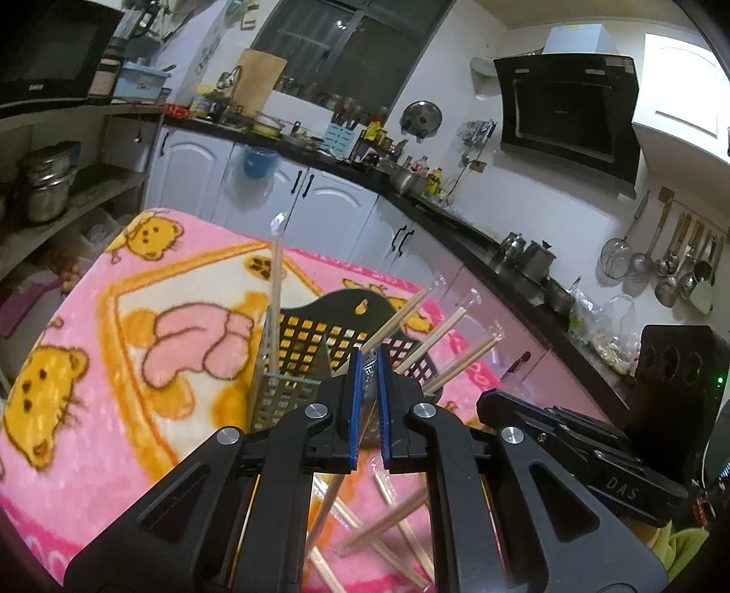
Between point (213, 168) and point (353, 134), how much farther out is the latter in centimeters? 57 cm.
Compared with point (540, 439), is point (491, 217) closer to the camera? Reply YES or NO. NO.
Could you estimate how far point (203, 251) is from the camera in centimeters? 48 cm.
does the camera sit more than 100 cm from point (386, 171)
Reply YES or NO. YES.
